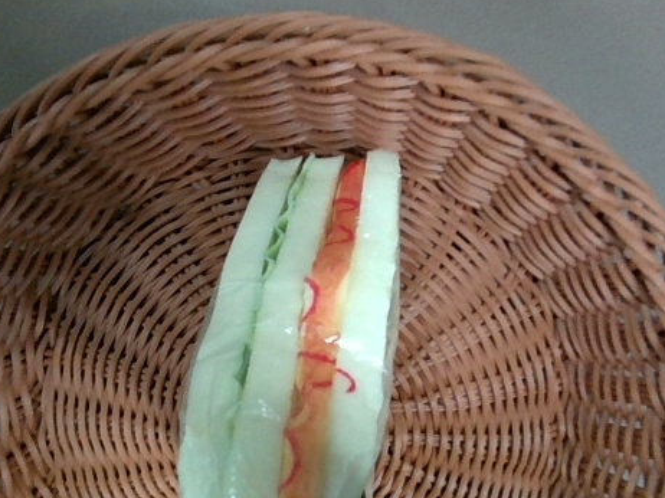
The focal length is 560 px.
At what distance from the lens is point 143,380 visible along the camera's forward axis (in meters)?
0.221

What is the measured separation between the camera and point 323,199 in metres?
0.168

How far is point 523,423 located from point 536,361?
26mm

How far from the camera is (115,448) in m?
0.219

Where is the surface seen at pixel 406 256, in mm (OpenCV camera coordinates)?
(29, 3, 216)

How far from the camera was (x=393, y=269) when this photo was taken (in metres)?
0.151

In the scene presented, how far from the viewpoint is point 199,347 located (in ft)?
0.471

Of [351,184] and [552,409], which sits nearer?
[351,184]

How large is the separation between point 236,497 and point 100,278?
0.415ft

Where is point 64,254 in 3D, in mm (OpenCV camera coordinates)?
(-101, 2, 212)

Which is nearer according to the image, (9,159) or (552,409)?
(9,159)

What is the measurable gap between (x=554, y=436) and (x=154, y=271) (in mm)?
174

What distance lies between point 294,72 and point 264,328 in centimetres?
8.8

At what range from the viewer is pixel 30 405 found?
218 millimetres

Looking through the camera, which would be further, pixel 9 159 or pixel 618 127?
pixel 618 127

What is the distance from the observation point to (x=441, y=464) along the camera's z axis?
0.722 ft

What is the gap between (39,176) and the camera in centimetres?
18.8

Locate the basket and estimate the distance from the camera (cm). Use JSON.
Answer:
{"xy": [77, 284], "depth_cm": 21.7}
